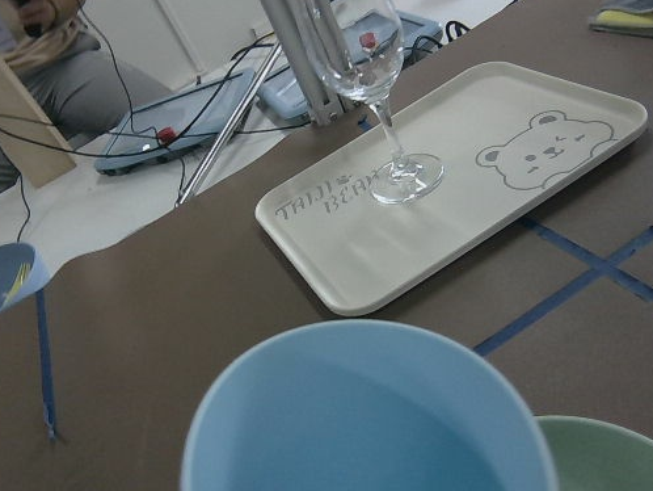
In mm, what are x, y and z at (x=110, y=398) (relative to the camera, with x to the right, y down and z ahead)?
(-174, 123, 489)

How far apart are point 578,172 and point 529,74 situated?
0.567 feet

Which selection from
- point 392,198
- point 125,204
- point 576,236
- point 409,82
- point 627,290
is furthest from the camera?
point 125,204

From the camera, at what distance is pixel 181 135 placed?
3.387 feet

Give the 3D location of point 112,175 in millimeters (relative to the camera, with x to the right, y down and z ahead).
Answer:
(-388, -127, 1096)

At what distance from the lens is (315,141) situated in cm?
68.0

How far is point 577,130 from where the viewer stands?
0.522 metres

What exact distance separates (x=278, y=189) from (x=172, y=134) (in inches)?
19.12

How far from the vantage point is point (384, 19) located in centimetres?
44.8

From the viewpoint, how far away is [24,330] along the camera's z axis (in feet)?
2.013

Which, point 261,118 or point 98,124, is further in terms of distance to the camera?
point 98,124

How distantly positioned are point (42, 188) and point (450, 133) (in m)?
0.890

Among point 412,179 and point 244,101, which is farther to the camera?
point 244,101

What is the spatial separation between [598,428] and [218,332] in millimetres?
310

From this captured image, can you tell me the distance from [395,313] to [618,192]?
188 mm

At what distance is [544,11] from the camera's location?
28.10 inches

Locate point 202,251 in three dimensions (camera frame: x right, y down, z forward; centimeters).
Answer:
(-12.3, 0.6, 60.2)

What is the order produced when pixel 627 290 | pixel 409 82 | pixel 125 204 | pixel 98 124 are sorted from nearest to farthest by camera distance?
pixel 627 290 → pixel 409 82 → pixel 125 204 → pixel 98 124

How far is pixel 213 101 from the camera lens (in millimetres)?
1099

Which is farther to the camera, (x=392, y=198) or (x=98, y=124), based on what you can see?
(x=98, y=124)

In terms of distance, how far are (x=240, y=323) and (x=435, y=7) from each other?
0.848 metres

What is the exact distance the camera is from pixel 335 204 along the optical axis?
57.5 cm

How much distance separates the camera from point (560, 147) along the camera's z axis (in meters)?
0.513
